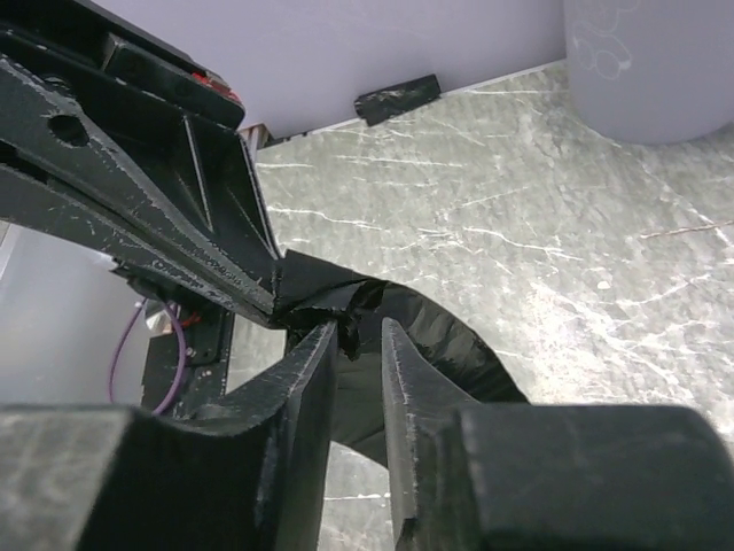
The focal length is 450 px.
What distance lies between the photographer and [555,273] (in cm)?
47.0

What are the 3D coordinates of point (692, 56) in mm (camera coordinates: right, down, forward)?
(281, -191, 395)

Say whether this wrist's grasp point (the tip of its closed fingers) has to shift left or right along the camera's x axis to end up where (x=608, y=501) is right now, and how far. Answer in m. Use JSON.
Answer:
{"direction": "right", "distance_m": 0.021}

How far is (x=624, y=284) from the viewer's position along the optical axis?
44.2cm

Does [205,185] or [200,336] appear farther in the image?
[200,336]

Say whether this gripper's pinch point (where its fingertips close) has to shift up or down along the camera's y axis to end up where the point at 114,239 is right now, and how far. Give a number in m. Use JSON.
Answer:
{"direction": "up", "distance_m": 0.028}

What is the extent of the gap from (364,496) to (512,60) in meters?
0.59

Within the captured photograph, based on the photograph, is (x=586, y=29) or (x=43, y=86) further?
(x=586, y=29)

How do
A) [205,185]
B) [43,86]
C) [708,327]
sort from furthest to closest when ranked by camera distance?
1. [708,327]
2. [205,185]
3. [43,86]

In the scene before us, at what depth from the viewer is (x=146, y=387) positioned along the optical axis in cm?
57.2

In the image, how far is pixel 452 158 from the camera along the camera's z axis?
58.3 centimetres

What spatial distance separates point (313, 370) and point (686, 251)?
0.46 m

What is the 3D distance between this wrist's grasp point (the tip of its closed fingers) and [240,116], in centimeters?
9.6

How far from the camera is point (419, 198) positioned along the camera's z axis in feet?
1.88

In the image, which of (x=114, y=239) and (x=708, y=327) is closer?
(x=114, y=239)

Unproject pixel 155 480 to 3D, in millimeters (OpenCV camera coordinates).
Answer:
(-22, 20, 44)

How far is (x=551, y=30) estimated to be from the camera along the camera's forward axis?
0.60 metres

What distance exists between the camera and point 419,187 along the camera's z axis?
57.9 cm

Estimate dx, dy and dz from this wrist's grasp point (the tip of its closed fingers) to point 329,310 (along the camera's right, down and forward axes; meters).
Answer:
(-0.009, -0.006, -0.003)

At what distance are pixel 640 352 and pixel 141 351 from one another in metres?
0.59

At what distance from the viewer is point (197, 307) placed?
585 mm

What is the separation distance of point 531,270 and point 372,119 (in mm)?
334

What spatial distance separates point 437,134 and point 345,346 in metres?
0.51

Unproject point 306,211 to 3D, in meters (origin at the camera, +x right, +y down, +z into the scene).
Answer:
(-0.095, -0.085, 0.624)

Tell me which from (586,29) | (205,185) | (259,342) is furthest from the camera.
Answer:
(259,342)

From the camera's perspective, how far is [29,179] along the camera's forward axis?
122 mm

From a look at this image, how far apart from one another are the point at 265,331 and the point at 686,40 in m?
0.52
